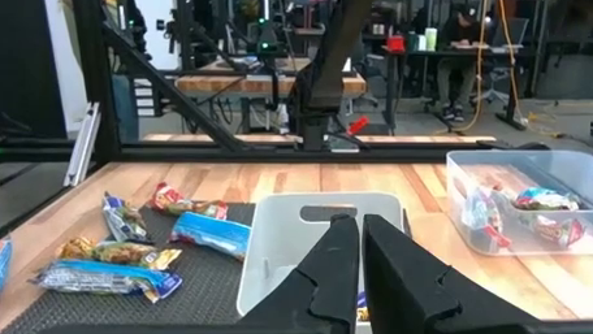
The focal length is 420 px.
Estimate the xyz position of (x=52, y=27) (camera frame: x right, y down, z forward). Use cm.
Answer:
(-164.2, -94.3, 298.4)

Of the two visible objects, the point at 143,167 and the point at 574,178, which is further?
the point at 143,167

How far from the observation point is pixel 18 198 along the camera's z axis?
9.095 feet

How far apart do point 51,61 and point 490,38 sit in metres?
3.458

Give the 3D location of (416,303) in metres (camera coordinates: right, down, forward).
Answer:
(0.019, 0.021, 0.065)

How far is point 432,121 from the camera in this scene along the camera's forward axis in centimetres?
390.7

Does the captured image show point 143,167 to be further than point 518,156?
Yes

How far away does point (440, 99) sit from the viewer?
4.041 meters

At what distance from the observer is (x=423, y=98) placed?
13.536ft

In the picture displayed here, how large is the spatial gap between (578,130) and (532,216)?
389.5 cm

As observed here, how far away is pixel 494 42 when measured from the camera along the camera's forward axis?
3.637 meters

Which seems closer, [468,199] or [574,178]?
[468,199]

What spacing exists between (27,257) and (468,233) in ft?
1.594

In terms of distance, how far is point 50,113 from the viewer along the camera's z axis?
3112mm

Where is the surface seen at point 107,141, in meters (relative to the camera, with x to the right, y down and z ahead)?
(-0.325, -0.045, 0.760)

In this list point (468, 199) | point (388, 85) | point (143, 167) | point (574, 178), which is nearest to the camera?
point (468, 199)

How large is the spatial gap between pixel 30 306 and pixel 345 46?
19.48 inches

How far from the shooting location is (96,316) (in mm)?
376

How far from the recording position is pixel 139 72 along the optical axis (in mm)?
736

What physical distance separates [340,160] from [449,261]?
0.346 m

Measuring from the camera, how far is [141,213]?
1.866 ft

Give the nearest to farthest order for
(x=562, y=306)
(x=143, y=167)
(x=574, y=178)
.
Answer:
(x=562, y=306) < (x=574, y=178) < (x=143, y=167)

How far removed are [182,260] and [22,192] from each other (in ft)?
9.563
